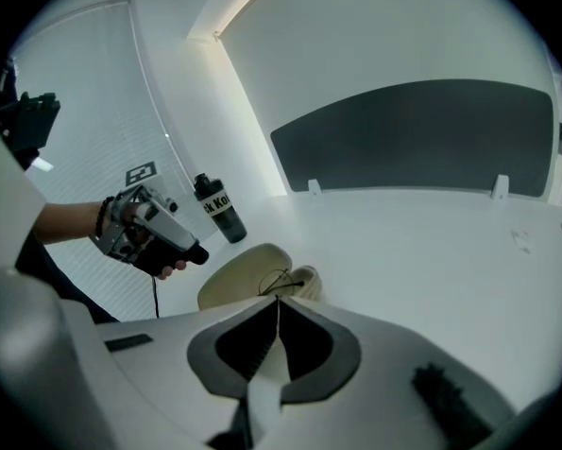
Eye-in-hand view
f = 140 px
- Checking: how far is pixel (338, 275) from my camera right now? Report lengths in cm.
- Approximately 19.9cm.
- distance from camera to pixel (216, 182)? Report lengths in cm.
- Approximately 34.4cm.
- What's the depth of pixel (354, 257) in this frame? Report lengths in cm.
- Approximately 21.3cm.
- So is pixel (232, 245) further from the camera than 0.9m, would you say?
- No.
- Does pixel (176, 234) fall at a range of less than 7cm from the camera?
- No.
